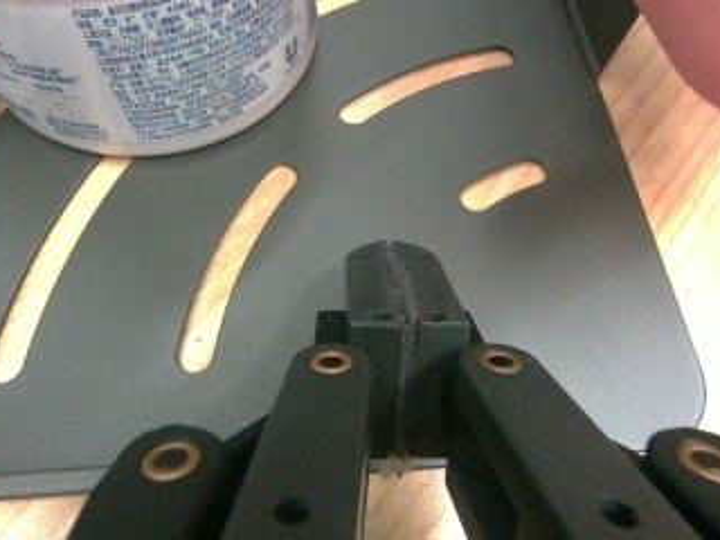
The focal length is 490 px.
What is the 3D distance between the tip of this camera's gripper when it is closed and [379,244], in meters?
0.021

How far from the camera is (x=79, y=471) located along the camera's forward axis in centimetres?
9.3

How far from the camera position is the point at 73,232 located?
114mm

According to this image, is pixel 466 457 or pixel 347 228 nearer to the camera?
pixel 466 457

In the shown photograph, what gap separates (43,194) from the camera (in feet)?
0.384

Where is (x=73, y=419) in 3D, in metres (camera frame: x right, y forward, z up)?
(-0.059, 0.097, -0.031)

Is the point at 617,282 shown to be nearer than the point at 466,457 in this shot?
No

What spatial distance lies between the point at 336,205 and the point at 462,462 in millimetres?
70

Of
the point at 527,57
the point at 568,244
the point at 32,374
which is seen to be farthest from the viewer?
the point at 527,57

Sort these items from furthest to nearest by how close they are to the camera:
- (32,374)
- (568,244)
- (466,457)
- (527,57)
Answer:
(527,57) → (568,244) → (32,374) → (466,457)

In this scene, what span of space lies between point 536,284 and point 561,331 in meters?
0.012

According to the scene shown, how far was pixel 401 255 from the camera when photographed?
0.297 ft

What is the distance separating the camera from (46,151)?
0.122 meters

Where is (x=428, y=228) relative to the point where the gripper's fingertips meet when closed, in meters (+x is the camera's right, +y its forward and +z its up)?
(0.011, 0.008, 0.017)

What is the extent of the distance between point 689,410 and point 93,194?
14.6cm

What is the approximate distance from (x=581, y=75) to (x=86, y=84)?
0.131m

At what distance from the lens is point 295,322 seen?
10.9 centimetres

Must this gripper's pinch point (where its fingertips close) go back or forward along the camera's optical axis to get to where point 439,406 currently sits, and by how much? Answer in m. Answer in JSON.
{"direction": "back", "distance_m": 0.037}

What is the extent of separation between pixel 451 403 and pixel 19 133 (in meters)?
0.128

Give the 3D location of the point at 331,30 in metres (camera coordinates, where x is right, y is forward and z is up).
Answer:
(-0.009, 0.145, 0.072)

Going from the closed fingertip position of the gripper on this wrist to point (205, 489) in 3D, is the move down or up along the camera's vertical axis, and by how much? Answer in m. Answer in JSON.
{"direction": "down", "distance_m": 0.017}

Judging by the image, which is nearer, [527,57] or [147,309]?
[147,309]

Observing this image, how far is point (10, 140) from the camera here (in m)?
0.123

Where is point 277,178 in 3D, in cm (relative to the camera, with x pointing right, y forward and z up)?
(-2.1, 12.4, 2.3)

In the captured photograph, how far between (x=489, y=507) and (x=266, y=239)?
0.076 meters

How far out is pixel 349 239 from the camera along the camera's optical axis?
118 millimetres

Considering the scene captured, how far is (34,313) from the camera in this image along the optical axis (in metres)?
0.105
